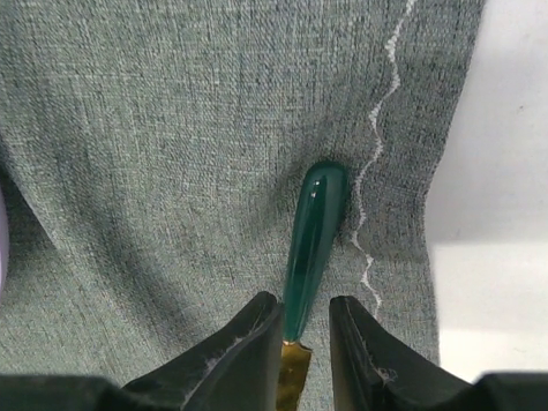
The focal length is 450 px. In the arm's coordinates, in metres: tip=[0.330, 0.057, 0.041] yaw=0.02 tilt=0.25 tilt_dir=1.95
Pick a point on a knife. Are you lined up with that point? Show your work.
Knife: at (313, 232)
Spot straight below the gripper: (308, 272)
Error right in the picture ≈ 0.001 m
Error up in the picture ≈ 0.016 m
Picture right, in the arm's axes = (cos(yaw), sin(yaw)) = (cos(0.02), sin(0.02)) = (1.000, 0.020)
Picture up, in the arm's axes = (-sin(yaw), cos(yaw)) = (-0.020, 1.000)
Move = error right * picture right + error up * picture up = 0.001 * (1.000, 0.020) + 0.016 * (-0.020, 1.000) = (0.001, 0.016) m
Goal = tip + move = (0.330, 0.057) + (0.001, 0.016) = (0.331, 0.073) m
Length of the move = sqrt(0.001^2 + 0.016^2) = 0.016 m
Lined up (within 0.02 m)? 0.016 < 0.02, so yes
